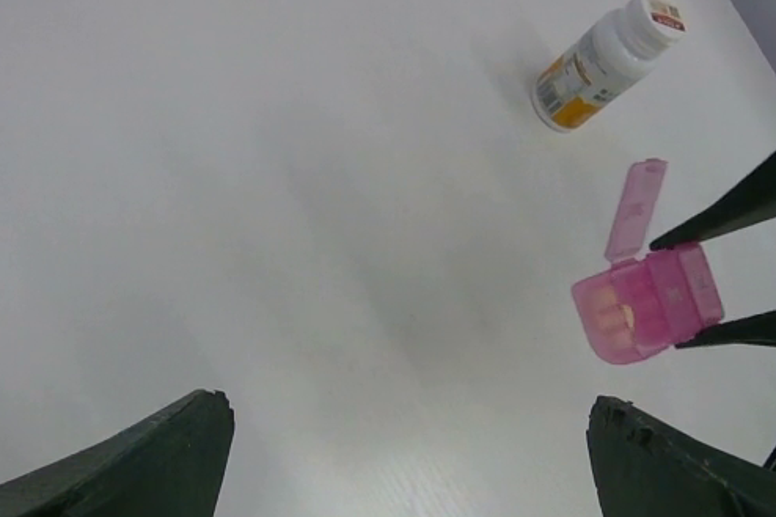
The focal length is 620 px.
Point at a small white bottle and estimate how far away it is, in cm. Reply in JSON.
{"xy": [616, 52], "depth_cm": 40.8}
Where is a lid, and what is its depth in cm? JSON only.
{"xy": [644, 178], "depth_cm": 23.2}
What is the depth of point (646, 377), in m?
0.453
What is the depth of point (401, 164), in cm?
39.7
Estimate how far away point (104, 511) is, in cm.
8.9
